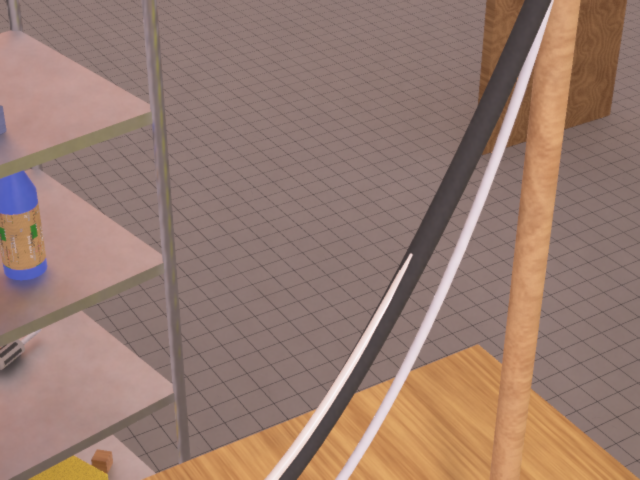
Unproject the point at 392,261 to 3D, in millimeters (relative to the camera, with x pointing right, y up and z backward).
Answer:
(160, -47, -2610)

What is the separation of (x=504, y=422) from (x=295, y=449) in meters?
0.175

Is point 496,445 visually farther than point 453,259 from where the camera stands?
Yes

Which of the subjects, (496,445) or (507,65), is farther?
(496,445)

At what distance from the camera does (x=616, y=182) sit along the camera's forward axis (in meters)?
2.912

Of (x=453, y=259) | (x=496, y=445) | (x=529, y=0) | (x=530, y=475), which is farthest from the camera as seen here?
(x=530, y=475)

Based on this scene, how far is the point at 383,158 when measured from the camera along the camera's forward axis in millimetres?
3012

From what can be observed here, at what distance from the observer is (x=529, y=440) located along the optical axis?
34.35 inches

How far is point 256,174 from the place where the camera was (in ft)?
9.642

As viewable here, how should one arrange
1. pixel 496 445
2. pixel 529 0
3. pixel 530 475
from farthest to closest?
pixel 530 475 → pixel 496 445 → pixel 529 0

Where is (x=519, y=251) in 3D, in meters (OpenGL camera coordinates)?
(0.104, -0.006, -0.617)

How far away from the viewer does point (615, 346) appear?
2353 millimetres

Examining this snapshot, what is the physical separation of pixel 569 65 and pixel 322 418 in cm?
20.3

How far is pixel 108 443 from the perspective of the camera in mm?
1783

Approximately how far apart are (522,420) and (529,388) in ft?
0.073

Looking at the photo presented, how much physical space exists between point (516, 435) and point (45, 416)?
0.970 meters

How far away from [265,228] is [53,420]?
125.3 centimetres

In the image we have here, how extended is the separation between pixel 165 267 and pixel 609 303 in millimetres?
1299

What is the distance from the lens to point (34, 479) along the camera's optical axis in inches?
65.51

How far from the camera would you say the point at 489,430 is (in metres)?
0.881

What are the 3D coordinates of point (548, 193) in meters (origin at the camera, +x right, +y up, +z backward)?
(0.115, 0.023, -0.595)

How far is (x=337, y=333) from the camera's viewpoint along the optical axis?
238.6 cm

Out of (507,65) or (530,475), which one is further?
(530,475)
